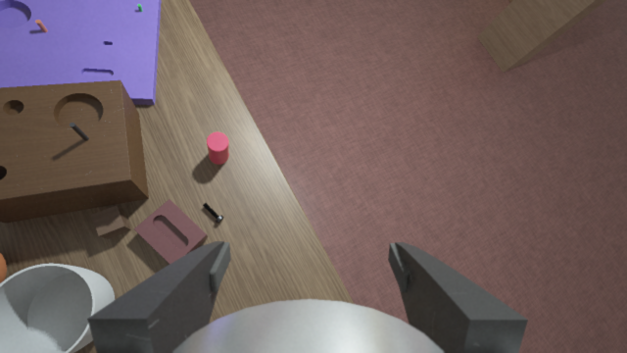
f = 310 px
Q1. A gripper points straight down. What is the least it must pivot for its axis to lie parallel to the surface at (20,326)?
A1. 6°.

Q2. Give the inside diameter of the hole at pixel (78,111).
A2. 45 mm.

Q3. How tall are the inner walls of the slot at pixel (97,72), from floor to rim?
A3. 5 mm.

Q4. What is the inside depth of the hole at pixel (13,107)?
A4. 10 mm.

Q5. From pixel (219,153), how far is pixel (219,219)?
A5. 83 mm.

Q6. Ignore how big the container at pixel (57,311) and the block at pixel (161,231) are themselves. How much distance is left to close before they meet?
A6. 54 mm.

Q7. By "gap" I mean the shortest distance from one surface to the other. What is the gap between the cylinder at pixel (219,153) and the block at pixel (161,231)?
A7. 73 mm.

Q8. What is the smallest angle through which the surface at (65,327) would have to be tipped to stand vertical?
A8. 90°.

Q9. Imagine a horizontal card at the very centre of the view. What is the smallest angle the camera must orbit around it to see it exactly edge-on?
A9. 66°.

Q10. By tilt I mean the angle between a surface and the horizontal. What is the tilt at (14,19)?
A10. 0°.

